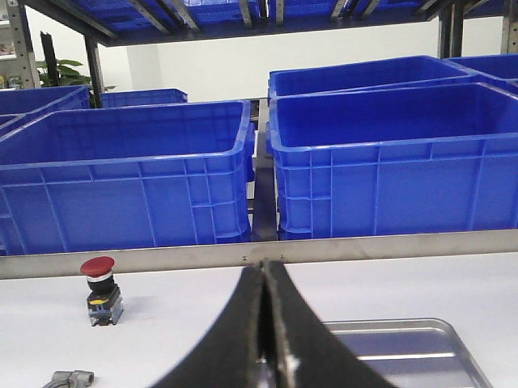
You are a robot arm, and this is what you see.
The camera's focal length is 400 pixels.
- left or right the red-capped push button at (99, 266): left
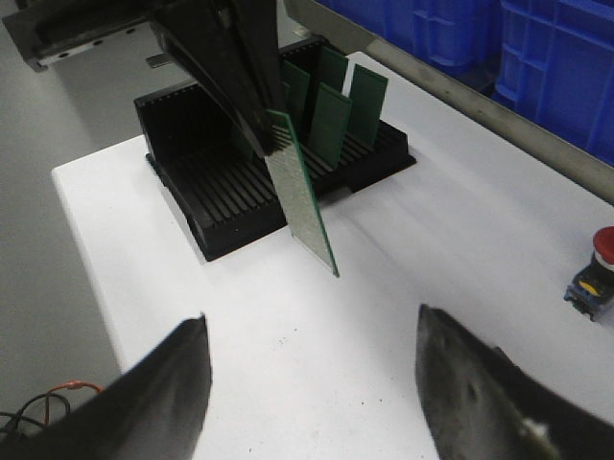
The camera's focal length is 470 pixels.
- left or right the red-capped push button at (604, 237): right
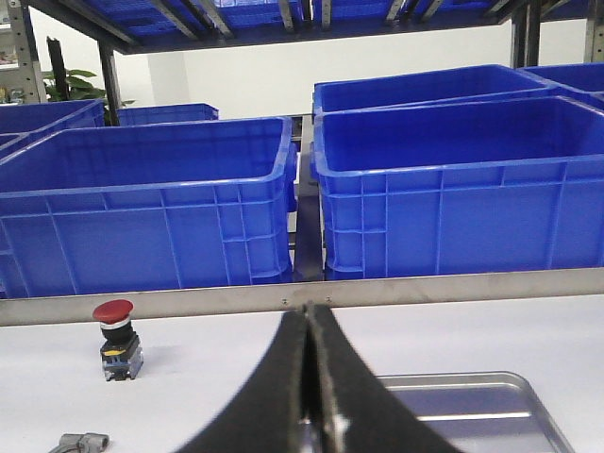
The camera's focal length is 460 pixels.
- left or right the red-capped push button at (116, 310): left
